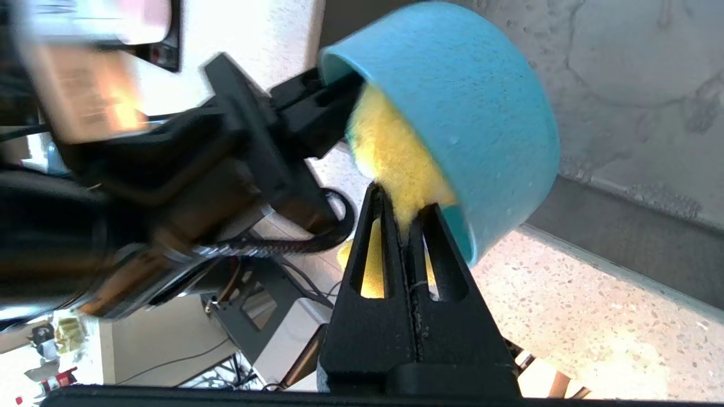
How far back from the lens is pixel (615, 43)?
429 millimetres
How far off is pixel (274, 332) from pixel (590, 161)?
495 millimetres
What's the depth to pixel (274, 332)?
540 millimetres
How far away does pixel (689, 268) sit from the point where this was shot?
300 millimetres
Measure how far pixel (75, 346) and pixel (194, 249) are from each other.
1659 millimetres
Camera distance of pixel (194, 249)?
178 millimetres
